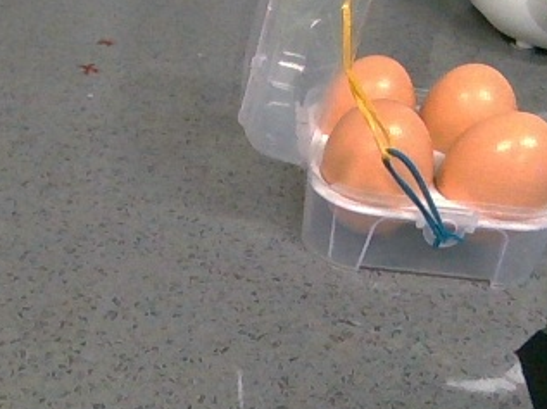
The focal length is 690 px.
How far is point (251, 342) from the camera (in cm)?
23.6
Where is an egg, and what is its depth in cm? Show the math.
Position in the image: (506, 157)
Endpoints: (485, 212), (523, 112)
Size in the image = sqrt((523 - 485)^2 + (212 - 112)^2) = 107 px
Physical size ≈ 4.1 cm
Depth = focal length * physical size / size in the image = 690 * 4.1 / 107 = 26.4 cm
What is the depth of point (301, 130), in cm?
26.8
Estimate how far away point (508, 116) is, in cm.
26.0
